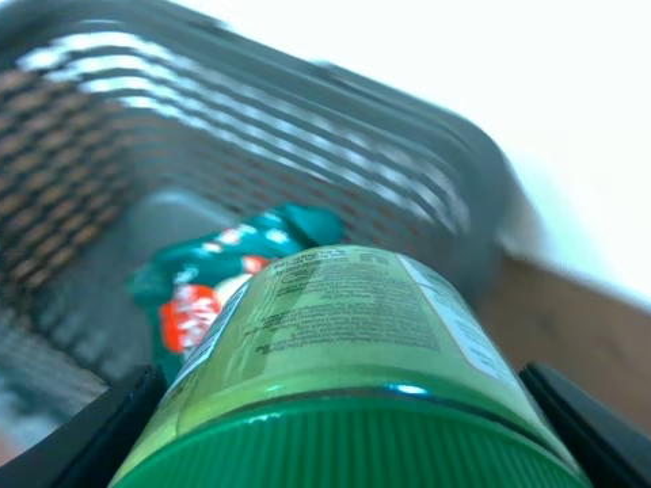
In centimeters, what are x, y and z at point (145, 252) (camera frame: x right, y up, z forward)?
(-21.1, -1.0, 52.9)

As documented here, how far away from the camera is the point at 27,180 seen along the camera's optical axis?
42.0cm

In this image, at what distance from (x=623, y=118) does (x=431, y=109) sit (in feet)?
0.62

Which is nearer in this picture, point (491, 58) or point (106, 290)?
point (491, 58)

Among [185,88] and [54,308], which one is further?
[54,308]

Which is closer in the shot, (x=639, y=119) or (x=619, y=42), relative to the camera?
(x=619, y=42)

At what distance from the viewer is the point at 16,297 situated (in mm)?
457

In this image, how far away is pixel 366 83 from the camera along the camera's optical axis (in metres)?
0.36

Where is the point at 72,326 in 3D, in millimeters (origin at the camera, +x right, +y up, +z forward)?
(-272, -88, 486)

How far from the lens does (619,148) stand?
401mm

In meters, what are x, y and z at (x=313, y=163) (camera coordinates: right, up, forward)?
(-0.011, 0.080, 0.437)

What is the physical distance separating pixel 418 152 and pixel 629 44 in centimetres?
18.8

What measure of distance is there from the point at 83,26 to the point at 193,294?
0.26m

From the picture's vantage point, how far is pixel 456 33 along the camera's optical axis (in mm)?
389

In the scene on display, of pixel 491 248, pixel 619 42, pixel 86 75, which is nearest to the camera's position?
pixel 491 248

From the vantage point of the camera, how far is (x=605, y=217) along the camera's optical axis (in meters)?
0.47

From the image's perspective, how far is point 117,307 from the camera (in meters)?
0.49

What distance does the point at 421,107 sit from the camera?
33.8 centimetres

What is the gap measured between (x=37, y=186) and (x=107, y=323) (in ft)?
0.52

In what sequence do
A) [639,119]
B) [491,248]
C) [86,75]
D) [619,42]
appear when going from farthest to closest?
[86,75] > [639,119] > [619,42] > [491,248]

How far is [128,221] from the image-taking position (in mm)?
536

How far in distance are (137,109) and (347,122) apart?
23.9 centimetres

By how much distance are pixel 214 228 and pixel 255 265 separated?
0.479 ft
